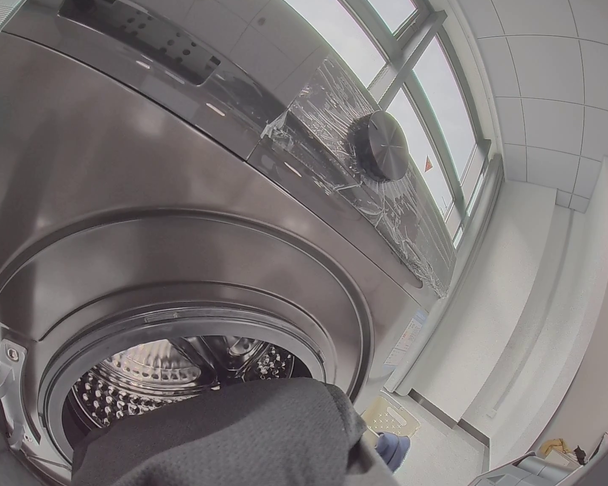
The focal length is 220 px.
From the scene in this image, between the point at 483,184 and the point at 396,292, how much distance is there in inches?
100.18

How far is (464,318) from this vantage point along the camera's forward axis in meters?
1.760

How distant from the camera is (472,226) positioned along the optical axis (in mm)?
1864

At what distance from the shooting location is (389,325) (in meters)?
0.270

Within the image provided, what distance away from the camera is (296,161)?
0.475 ft

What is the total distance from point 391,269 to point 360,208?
9.2cm

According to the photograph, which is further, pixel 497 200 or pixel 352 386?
pixel 497 200

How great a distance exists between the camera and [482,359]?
1.514m

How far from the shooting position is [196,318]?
138 millimetres

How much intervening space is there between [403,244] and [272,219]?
14.7 cm

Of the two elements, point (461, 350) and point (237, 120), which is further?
point (461, 350)

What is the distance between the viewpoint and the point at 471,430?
1.380 metres

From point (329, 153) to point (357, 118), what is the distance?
0.149ft

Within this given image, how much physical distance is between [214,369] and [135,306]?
0.466m

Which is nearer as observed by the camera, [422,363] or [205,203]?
[205,203]

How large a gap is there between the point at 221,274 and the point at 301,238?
0.063m

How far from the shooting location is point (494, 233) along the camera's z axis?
186.1cm

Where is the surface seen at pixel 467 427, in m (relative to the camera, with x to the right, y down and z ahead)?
(1.719, 1.846, 1.422)

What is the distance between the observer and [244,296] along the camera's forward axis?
0.531 feet

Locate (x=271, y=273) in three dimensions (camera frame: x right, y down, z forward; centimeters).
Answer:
(-2.5, 2.4, 16.9)

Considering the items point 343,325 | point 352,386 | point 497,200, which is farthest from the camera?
point 497,200

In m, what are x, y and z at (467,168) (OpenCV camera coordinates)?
(1.702, -0.837, 1.958)

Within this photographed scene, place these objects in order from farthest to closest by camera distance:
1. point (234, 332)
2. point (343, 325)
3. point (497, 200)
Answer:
point (497, 200) > point (343, 325) > point (234, 332)
